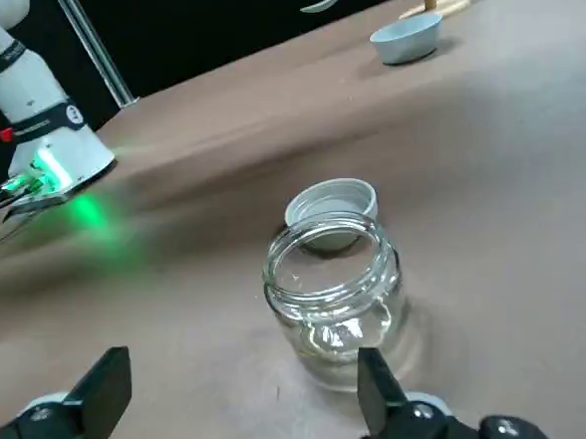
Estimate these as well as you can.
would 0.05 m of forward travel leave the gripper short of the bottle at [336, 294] Yes
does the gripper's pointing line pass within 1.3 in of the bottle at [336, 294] No
